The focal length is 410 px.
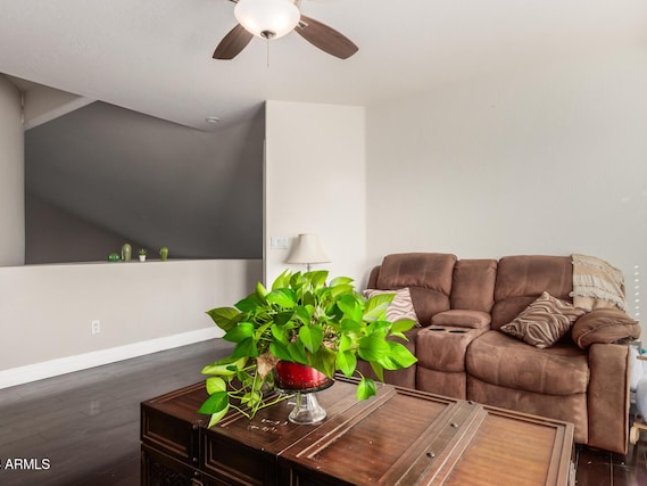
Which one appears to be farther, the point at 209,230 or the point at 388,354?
the point at 209,230

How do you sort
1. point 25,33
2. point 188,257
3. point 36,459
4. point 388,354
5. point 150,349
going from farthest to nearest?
point 188,257
point 150,349
point 25,33
point 36,459
point 388,354

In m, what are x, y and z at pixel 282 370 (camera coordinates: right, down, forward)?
(-0.13, 0.40, 1.29)

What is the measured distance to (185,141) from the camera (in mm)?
5063

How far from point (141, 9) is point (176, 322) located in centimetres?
311

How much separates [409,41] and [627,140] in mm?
1691

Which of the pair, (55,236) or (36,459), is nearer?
(36,459)

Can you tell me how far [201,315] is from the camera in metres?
4.71

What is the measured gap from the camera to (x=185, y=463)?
1.33 m

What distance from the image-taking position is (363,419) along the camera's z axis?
4.39ft

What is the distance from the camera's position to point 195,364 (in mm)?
3747

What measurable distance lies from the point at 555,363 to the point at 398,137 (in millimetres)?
2460

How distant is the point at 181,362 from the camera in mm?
3821

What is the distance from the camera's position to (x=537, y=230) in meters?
3.15

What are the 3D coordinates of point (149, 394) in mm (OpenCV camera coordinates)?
(-1266, 1102, 2989)

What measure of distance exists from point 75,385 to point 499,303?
330cm

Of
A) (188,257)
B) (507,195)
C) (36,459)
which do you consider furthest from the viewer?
(188,257)

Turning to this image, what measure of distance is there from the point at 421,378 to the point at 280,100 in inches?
109

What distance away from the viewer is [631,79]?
2.81 metres

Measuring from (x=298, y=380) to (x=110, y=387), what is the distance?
8.29 feet

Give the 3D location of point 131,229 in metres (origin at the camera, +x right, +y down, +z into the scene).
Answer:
(-3.61, -0.26, 7.72)

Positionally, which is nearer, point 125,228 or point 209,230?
point 209,230

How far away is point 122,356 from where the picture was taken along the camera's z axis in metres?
3.93
